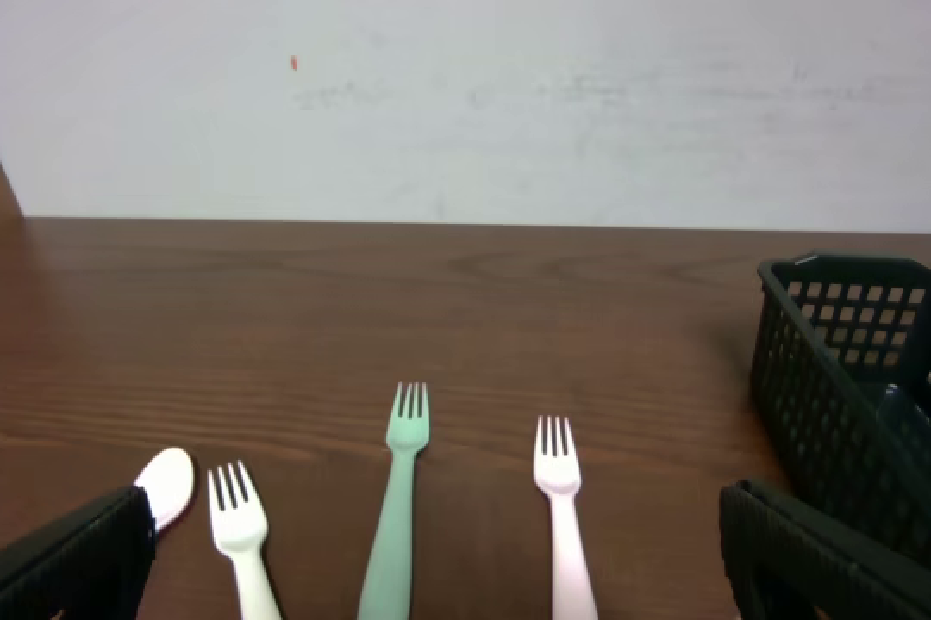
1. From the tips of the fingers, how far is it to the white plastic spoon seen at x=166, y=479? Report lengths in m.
0.274
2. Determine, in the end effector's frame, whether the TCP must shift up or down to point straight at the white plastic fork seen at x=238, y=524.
down
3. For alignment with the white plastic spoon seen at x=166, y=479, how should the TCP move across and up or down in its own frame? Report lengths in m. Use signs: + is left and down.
0.160, 0.149
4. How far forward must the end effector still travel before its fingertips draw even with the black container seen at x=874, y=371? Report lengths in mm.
244
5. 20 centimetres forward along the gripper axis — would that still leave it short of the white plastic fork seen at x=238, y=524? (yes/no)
No.
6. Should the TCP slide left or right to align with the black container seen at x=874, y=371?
right
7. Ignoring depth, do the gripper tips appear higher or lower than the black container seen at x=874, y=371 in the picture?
Lower.
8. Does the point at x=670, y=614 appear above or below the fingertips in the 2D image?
Below.
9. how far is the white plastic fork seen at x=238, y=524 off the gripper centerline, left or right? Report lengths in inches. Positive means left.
4.3
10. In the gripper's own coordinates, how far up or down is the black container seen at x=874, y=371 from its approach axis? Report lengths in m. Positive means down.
0.127
